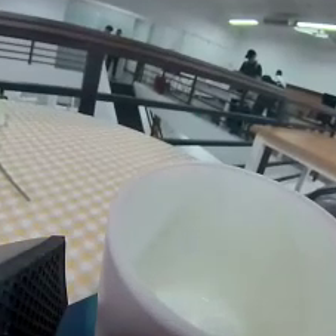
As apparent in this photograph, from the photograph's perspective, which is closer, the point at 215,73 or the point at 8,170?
the point at 8,170

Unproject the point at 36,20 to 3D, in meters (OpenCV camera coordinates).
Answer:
(-0.441, -0.446, 0.588)

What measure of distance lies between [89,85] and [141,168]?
0.53 m

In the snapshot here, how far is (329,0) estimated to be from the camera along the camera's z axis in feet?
9.07

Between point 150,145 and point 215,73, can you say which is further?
point 215,73

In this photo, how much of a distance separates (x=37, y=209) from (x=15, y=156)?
13.7 cm

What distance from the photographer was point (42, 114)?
516mm

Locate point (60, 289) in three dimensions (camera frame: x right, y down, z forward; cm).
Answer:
(-4.9, 5.5, 9.6)

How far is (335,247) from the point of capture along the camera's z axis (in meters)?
0.08

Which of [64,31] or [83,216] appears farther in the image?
[64,31]

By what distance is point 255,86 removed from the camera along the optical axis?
116.1 cm

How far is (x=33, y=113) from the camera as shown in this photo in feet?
1.67

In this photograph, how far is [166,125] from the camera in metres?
4.58

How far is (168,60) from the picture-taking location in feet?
2.76

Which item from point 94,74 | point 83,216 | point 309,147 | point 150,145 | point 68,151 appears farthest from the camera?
point 309,147

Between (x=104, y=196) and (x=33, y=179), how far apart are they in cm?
10.3

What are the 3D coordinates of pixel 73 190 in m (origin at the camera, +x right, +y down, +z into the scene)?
(-0.131, 0.032, 0.310)

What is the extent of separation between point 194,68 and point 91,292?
0.94 m

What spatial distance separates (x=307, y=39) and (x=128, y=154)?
6.11m

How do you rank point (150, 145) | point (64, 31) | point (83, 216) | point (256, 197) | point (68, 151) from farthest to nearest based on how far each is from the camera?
point (64, 31) → point (150, 145) → point (68, 151) → point (83, 216) → point (256, 197)

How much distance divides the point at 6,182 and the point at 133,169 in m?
0.20

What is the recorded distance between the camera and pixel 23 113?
49.4cm

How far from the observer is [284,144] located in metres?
0.96
